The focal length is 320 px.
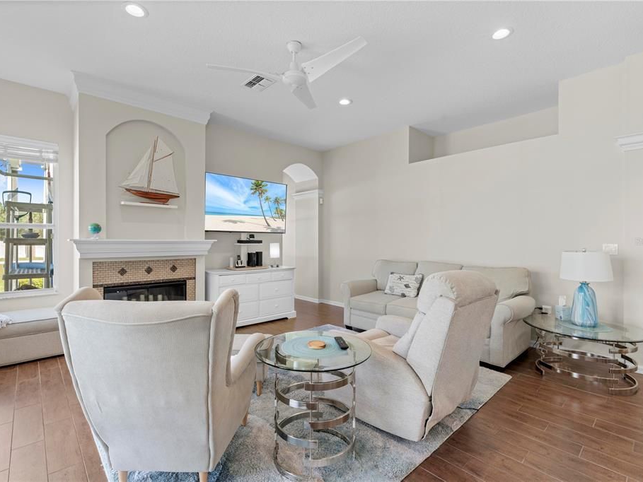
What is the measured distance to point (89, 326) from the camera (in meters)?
1.30

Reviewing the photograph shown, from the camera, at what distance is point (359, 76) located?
3428 mm

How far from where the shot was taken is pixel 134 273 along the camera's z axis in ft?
12.4

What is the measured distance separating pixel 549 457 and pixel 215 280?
3797 mm

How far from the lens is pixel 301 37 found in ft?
9.00

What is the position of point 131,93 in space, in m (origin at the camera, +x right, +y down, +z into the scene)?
(-2.21, -1.71, 3.67)

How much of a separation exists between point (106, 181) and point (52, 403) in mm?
2289

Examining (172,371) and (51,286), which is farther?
(51,286)

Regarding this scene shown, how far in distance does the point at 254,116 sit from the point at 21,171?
2.83 metres

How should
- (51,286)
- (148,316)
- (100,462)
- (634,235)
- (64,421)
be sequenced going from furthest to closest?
(51,286) > (634,235) > (64,421) > (100,462) > (148,316)

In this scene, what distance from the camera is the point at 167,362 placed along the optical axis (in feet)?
4.30

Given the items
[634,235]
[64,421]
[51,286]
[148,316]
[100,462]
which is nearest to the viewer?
[148,316]

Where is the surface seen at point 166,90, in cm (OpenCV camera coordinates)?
(-180, -175, 369)

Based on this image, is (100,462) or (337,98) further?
(337,98)

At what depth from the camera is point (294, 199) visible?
701cm

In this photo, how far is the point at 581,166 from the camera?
11.7ft

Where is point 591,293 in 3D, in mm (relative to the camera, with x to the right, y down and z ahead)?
(2538, 496, 3092)

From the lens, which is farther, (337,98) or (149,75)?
(337,98)

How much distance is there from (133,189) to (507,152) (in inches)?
181

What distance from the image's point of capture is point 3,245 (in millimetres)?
3525

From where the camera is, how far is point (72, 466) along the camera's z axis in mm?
1771

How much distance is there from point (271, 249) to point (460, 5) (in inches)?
156

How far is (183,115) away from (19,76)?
1.64 meters
